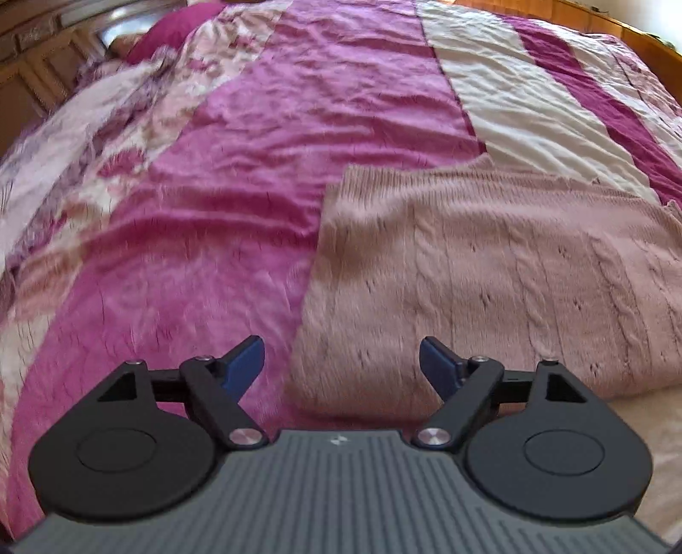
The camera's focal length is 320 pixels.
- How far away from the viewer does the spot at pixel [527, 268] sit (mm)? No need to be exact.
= 203
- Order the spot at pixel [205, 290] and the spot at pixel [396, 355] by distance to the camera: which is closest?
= spot at pixel [396, 355]
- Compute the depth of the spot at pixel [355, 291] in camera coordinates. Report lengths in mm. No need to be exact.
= 194
